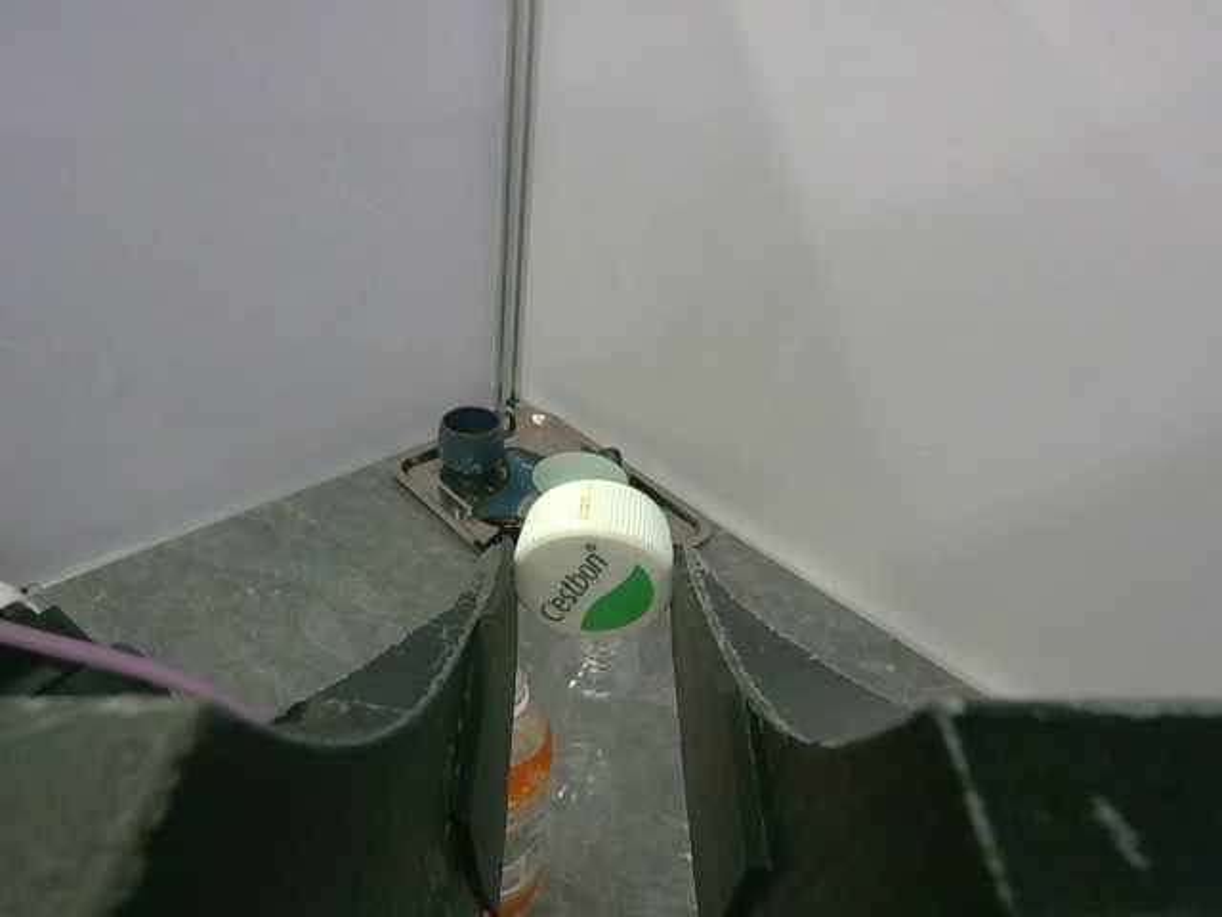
I'm about to grab the dark blue cup. How wide is it? I need it in cm. Roughly is fine.
roughly 8 cm
How much jaw opening does the white bottle cap located at (592, 558) require? I need it in cm. Roughly is fine.
roughly 3 cm
Guess how far the white bottle cap located at (592, 558) is from the lens. I need it in cm. Roughly is fine.
It's 13 cm away.
